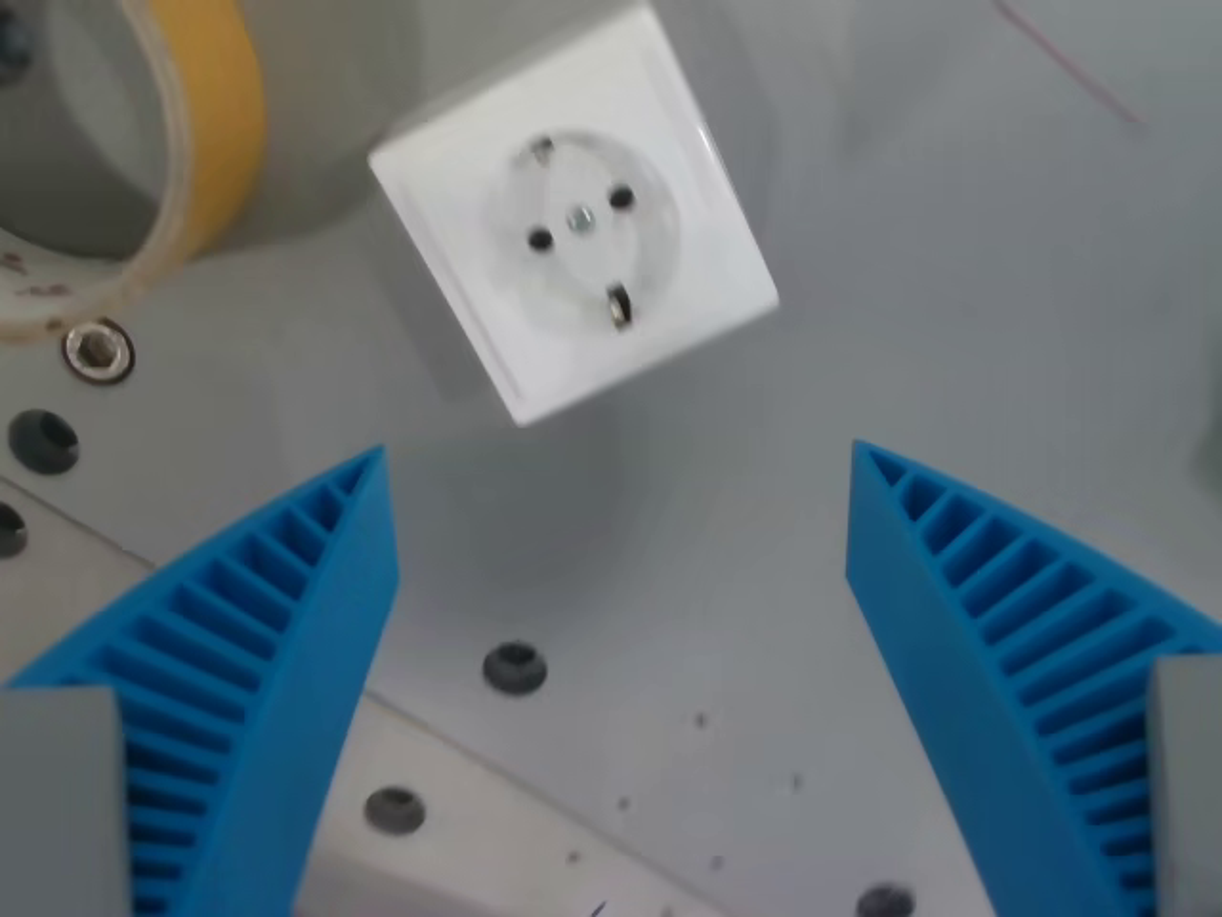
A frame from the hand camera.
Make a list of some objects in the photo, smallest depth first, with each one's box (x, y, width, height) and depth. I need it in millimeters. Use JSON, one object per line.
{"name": "yellow tape roll", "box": [0, 0, 265, 340], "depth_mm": 224}
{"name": "white power socket", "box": [370, 6, 407, 420], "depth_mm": 240}

